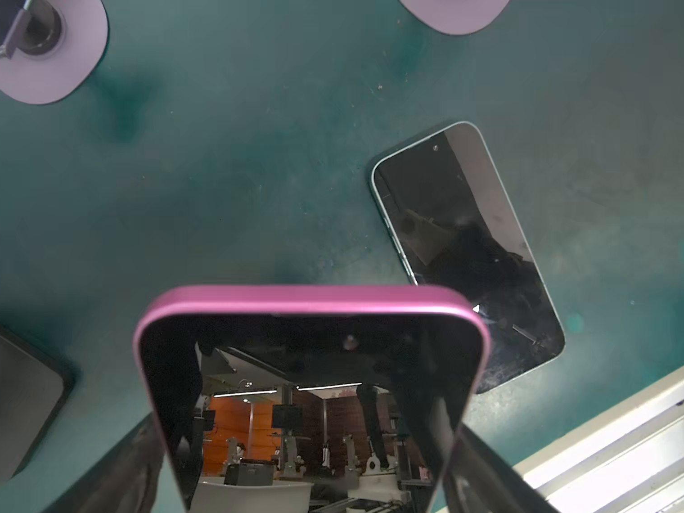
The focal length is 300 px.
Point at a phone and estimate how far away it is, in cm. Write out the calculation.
Position in the image: (439, 194)
Opposite edges: (416, 140), (518, 375)
Apparent size = sqrt((518 - 416)**2 + (375 - 140)**2) = 256 px
Real size ~ 14.7 cm
Depth = focal length * real size / apparent size = 300 * 14.7 / 256 = 17.2 cm
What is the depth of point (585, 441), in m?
0.19
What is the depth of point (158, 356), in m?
0.06
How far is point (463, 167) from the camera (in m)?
0.18
